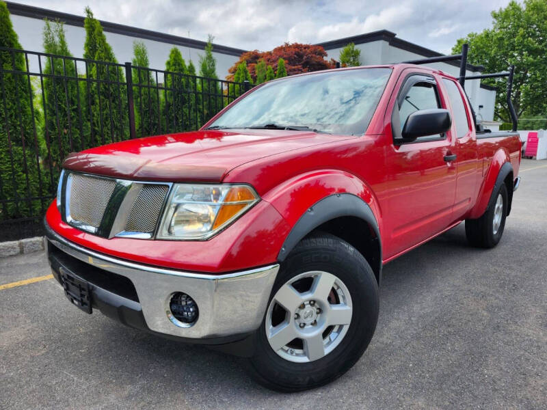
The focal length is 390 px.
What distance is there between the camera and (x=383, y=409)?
181cm

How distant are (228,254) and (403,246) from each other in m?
1.61

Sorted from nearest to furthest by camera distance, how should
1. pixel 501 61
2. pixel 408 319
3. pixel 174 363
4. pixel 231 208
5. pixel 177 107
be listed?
pixel 231 208
pixel 174 363
pixel 408 319
pixel 177 107
pixel 501 61

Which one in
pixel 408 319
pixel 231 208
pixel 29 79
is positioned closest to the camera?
pixel 231 208

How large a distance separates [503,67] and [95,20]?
42.7m

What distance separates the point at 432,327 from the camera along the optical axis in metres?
2.58

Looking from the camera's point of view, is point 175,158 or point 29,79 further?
point 29,79

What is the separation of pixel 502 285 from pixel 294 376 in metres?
2.35

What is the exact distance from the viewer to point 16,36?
16.1 feet

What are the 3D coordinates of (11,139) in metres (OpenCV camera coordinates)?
(-3.43, -0.85, 5.04)

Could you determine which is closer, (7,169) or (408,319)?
(408,319)

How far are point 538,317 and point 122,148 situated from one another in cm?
299

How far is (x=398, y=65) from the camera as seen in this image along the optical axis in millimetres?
2799

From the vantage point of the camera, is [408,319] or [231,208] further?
[408,319]

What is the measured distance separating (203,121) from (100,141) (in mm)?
1718

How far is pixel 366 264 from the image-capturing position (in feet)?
6.60

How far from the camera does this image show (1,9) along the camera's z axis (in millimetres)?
4680

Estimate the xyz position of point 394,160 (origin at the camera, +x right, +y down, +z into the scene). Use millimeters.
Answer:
(760, -280, 2412)

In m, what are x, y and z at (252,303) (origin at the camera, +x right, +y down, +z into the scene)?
(-0.09, 0.41, 1.59)

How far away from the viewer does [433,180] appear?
2.80 m

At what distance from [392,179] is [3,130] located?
4.95m

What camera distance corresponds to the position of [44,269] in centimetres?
376

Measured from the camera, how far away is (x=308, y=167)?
1.90 meters
